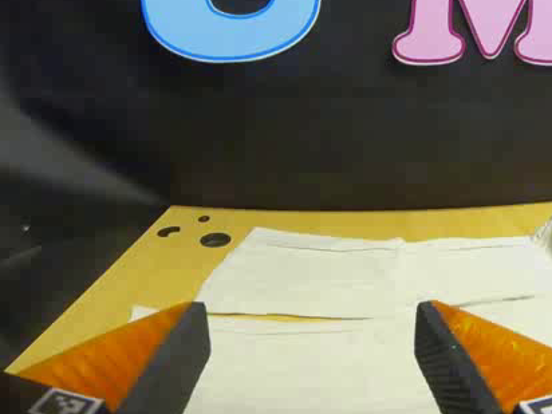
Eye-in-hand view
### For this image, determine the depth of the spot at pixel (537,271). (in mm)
545

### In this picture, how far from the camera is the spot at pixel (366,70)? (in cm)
60.7

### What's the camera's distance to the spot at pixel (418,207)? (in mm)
750

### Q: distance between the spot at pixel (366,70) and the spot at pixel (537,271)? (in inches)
17.2

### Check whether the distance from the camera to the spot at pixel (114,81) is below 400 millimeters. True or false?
False

